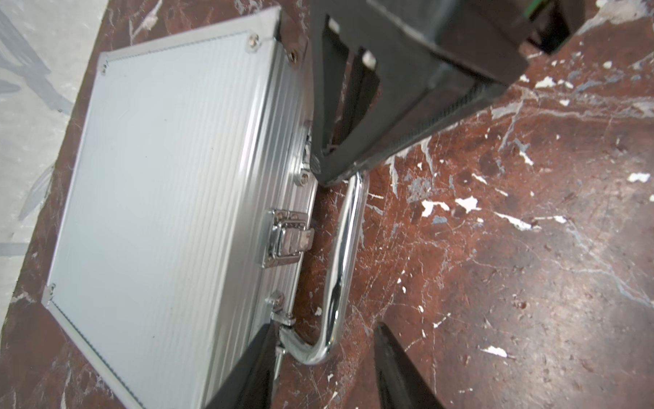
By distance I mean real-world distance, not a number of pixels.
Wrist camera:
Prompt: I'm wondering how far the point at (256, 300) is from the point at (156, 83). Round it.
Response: Around 0.15 m.

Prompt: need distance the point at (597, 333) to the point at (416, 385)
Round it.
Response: Around 0.14 m.

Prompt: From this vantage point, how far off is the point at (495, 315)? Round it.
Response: Around 0.15 m.

